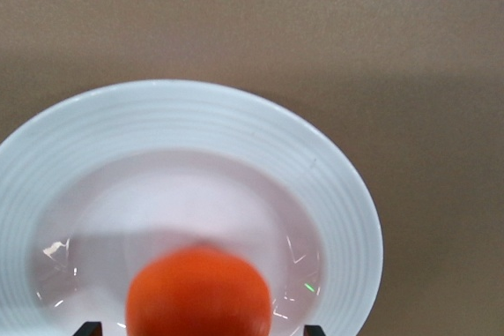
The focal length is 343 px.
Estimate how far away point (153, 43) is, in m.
0.155
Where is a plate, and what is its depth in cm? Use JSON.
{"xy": [169, 114], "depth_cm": 14.5}
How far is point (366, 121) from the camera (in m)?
0.175
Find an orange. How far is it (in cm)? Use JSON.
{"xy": [199, 312], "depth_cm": 16.7}
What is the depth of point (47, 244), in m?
0.177
